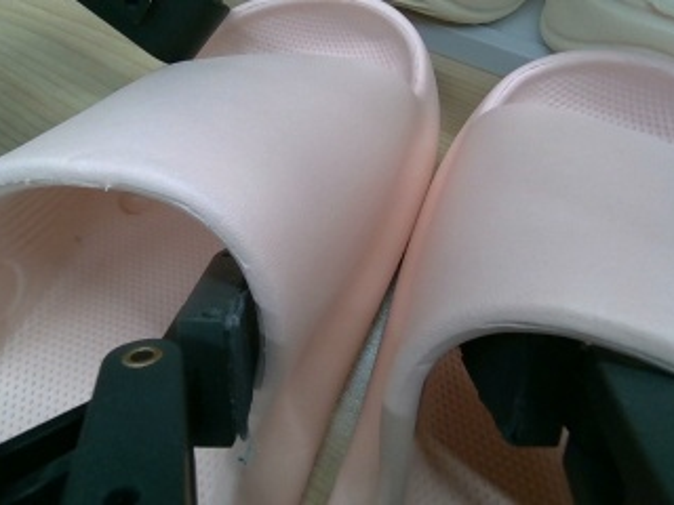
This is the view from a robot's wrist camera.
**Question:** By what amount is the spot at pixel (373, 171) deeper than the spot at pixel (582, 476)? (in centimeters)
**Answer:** 4.2 centimetres

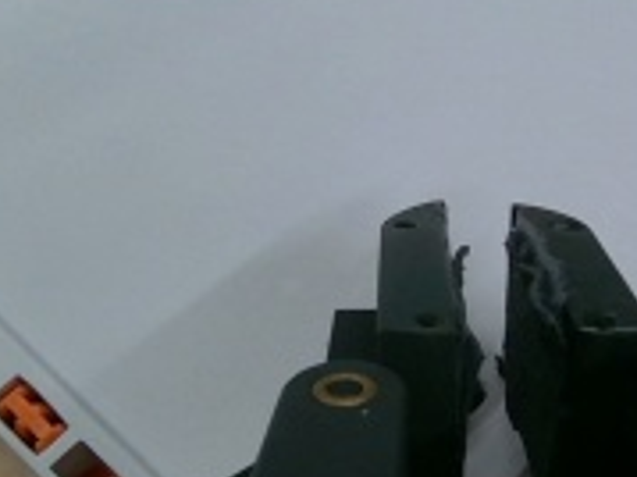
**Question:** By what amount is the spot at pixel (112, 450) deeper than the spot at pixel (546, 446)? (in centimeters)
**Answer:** 2.5 centimetres

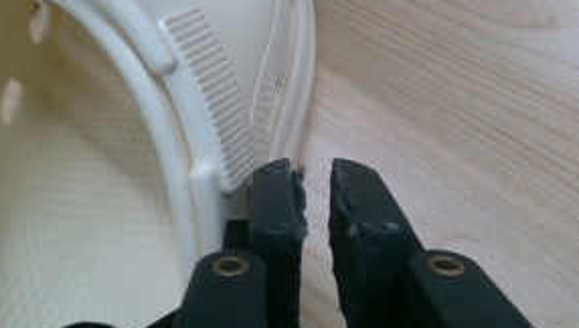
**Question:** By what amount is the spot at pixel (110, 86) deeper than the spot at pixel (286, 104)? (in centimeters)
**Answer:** 2.7 centimetres

